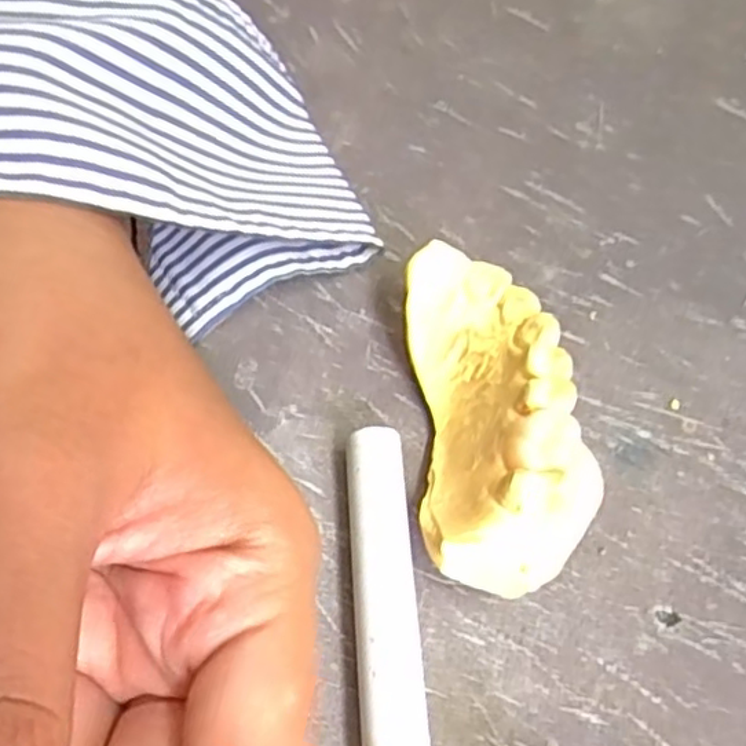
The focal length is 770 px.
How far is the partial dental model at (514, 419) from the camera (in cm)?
15.5
